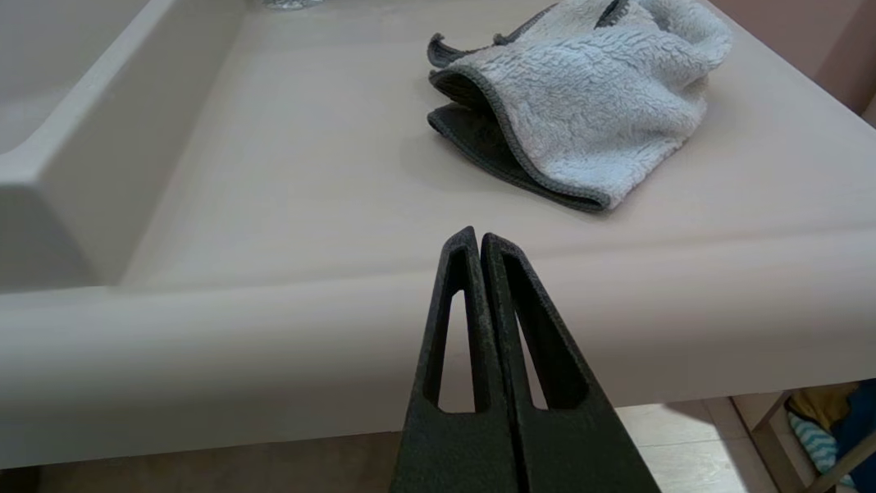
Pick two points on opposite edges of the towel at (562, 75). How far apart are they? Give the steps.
Actual span ≈ 11.0 cm
Edge pixels: (486, 46), (696, 127)
Apparent span = √((696 − 486)² + (127 − 46)²) = 225 px
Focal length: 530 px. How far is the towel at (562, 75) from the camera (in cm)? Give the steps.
Depth = focal length × actual span / apparent span = 530 × 11.0 / 225 = 25.9 cm
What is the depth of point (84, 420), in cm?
21.2
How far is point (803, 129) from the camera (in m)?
0.281
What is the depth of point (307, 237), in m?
0.238
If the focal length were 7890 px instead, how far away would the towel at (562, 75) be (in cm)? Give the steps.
Depth = focal length × actual span / apparent span = 7890 × 11.0 / 225 = 385.7 cm
